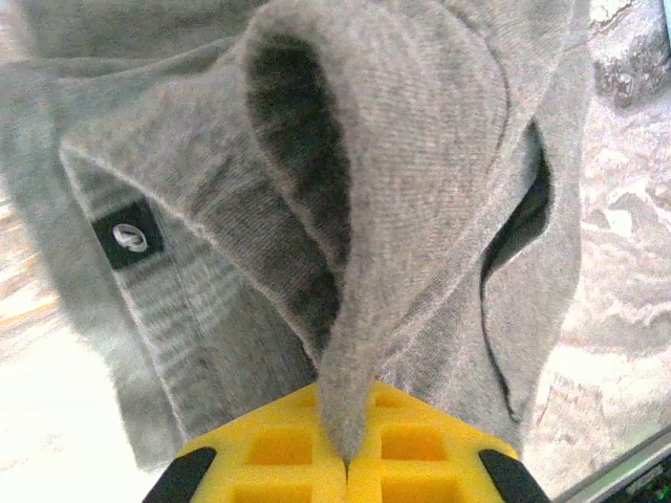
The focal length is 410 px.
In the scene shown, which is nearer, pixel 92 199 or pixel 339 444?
pixel 339 444

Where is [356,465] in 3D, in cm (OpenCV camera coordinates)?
(0.2, 3.1, 5.9)

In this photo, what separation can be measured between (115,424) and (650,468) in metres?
0.435

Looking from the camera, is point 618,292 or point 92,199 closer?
point 92,199

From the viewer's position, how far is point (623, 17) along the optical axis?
28.9 cm

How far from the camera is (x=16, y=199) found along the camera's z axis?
0.557 ft

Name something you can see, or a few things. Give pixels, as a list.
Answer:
- knit (419,157)

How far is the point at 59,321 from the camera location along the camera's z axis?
0.183m

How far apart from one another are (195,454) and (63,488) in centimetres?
18.8

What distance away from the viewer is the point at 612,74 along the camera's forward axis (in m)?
0.293

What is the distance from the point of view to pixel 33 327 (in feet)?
0.589

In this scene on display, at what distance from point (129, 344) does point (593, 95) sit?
331 millimetres

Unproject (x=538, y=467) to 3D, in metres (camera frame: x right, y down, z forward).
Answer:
(0.151, 0.165, 0.312)

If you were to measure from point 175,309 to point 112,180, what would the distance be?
0.198 ft

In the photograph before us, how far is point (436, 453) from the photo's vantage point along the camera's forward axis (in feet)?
0.222

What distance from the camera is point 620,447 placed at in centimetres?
34.7

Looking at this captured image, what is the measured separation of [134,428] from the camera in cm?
19.9

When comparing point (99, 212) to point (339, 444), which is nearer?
point (339, 444)
